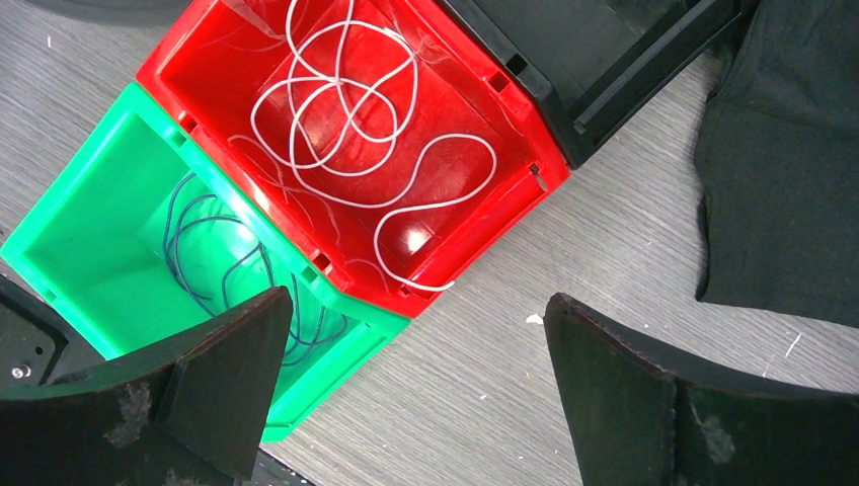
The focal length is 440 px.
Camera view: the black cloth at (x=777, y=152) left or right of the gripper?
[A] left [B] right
B
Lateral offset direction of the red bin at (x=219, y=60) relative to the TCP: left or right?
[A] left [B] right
A
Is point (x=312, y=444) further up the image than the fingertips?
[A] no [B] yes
A
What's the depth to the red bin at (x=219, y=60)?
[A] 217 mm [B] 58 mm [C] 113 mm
A
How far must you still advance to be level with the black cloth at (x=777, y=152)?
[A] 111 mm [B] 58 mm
A
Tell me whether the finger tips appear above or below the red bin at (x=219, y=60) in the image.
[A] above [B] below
B
